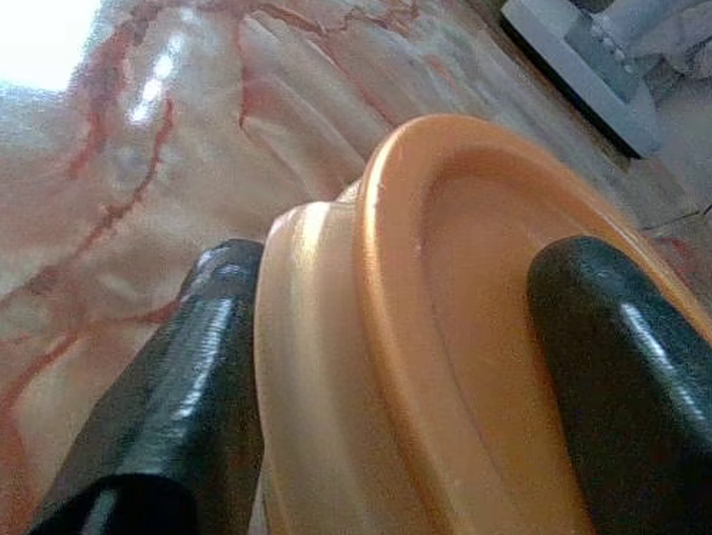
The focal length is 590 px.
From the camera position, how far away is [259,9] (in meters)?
0.23

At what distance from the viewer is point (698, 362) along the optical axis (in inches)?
2.55

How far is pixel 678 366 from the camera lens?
2.54 inches

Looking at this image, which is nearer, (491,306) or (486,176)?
(491,306)

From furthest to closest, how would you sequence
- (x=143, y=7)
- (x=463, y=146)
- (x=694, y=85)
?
(x=694, y=85) > (x=143, y=7) > (x=463, y=146)

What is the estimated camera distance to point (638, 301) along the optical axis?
0.254ft

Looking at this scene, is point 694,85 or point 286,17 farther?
point 694,85

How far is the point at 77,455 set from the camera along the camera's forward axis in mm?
67

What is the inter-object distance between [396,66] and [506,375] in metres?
0.24

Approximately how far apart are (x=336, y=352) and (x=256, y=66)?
158 millimetres

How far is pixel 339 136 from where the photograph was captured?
211 mm

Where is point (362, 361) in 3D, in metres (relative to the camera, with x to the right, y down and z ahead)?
(0.001, 0.012, 0.072)

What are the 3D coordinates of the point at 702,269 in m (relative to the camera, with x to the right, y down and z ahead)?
(0.307, 0.002, 0.503)

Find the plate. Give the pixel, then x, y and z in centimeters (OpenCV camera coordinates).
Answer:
(463, 265), at (1.9, 0.0, 10.3)

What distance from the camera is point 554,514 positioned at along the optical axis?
0.08 metres

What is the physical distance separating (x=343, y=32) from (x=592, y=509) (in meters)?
0.25

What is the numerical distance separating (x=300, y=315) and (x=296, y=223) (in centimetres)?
2.0

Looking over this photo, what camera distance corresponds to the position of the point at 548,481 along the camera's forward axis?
0.260ft
